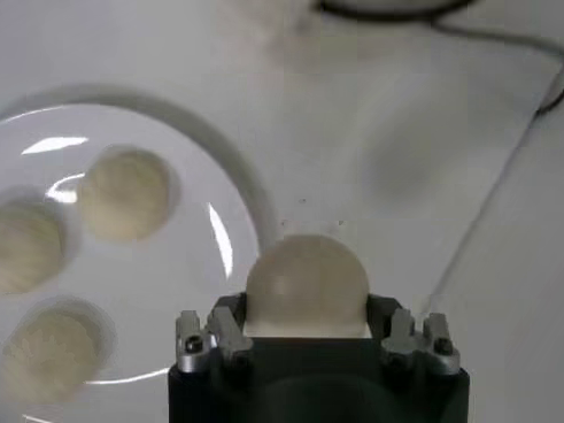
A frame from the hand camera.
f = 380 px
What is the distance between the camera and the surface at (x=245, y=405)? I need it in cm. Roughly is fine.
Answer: ~12 cm
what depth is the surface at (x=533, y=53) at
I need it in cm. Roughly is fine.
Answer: ~47 cm
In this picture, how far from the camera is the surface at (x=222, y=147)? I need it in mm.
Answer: ~415 mm
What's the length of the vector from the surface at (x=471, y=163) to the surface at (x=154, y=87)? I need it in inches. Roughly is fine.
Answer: ~15 in
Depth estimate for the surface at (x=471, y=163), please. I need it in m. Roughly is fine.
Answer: ~0.47 m
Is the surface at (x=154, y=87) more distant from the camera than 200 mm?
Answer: yes
